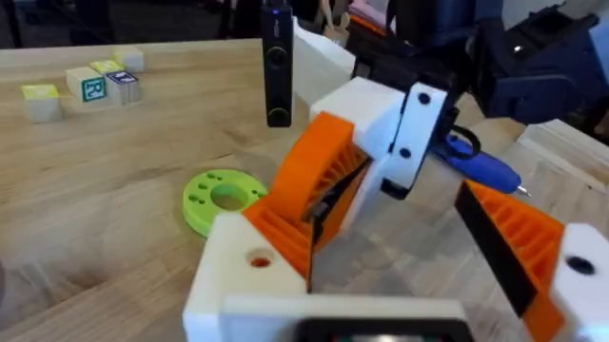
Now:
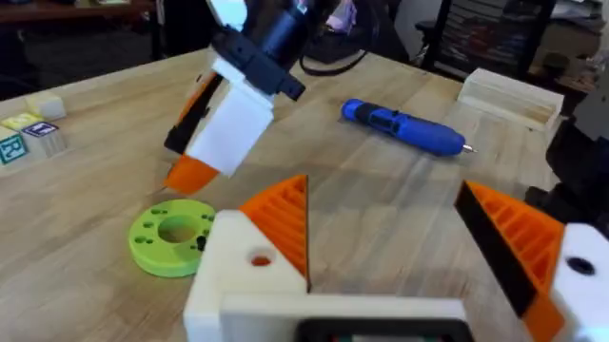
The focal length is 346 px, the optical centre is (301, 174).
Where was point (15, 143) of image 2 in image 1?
[98, 85]
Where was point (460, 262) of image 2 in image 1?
[493, 301]
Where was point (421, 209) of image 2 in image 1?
[462, 238]
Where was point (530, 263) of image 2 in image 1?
on the gripper
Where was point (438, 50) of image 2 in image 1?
hidden
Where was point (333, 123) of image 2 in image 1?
hidden
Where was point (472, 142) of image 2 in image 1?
[527, 186]
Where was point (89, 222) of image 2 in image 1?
[149, 172]
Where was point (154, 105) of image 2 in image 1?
[223, 79]
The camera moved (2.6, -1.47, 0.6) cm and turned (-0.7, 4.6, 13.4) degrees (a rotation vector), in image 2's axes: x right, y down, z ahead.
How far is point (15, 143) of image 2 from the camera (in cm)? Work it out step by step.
Same point in image 1: (98, 85)
Lens distortion: small
Corrected for the turn = (98, 85) rotated by (0.7, -4.6, -13.4) degrees = (41, 131)
Parallax in x = 41 - 15 = 26 px
Pixels from centre = 41 - 301 = -260 px
Depth = (focal length * move right - pixels from centre * move ahead) / parallax = (346 * 2.6 - (-260) * 0.6) / 26 = (899.6 - (-156)) / 26 = 1055.6 / 26 = 40.6 cm
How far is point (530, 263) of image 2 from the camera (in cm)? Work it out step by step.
Same point in image 1: it moves with the camera, so can't triangulate
Estimated depth: about 11.9 cm
